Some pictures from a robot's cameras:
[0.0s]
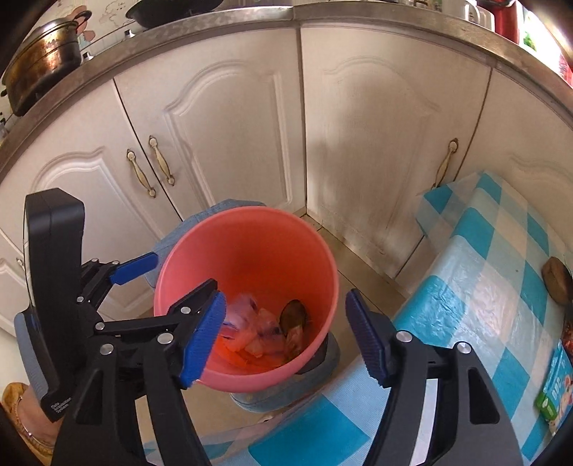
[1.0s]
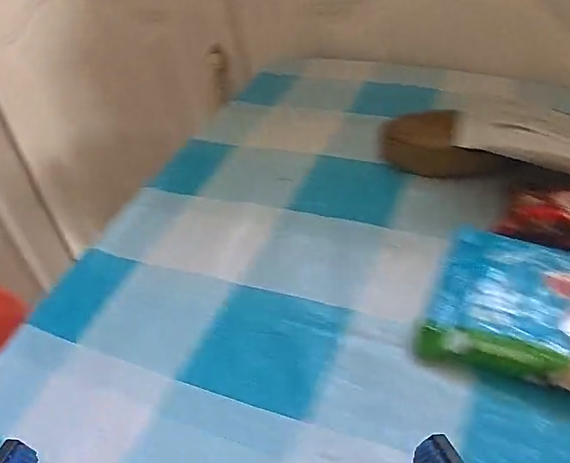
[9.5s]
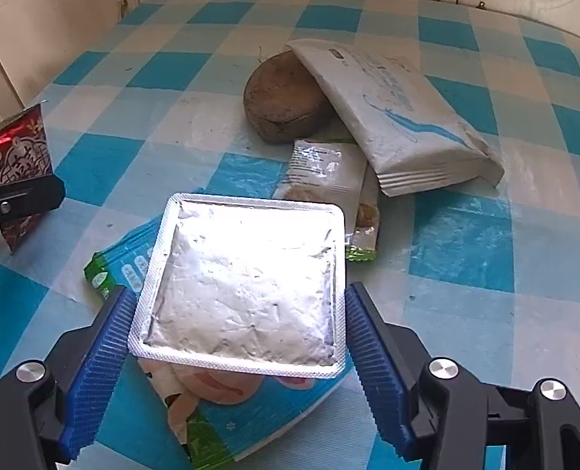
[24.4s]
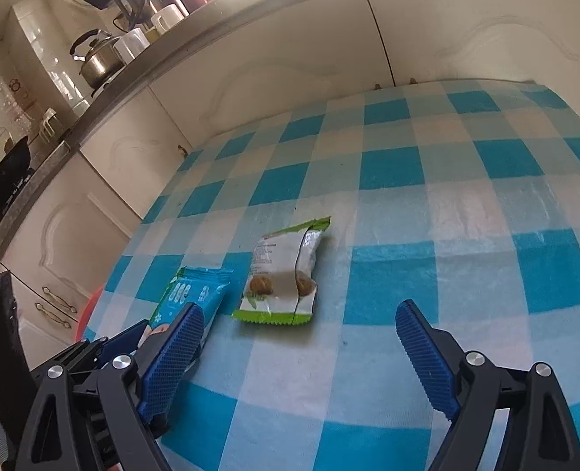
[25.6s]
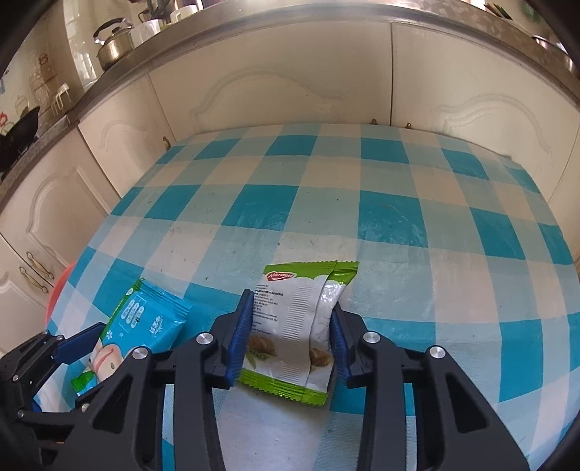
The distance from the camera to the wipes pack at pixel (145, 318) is 4.8 inches.
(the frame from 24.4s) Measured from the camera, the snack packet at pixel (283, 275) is 6.6 inches away.
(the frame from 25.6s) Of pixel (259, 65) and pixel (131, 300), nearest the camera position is pixel (131, 300).
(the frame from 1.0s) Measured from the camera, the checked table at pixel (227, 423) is 7.3 inches away.
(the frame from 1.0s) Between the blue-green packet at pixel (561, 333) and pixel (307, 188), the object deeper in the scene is pixel (307, 188).
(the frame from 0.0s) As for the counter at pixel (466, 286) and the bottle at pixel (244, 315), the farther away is the bottle.
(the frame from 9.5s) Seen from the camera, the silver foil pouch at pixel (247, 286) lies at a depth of 4.7 inches.
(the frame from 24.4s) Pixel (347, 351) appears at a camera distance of 5.4 inches.
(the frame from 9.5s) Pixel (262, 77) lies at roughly 9.8 inches from the camera.
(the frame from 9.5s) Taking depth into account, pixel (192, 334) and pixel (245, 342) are 0.6 inches apart.
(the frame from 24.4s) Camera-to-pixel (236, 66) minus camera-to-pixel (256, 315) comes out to 7.1 inches.
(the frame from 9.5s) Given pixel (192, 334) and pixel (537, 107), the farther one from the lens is pixel (537, 107).
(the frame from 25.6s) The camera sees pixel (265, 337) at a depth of 4.0 inches.
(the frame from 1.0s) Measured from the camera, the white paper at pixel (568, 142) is 9.8 inches away.
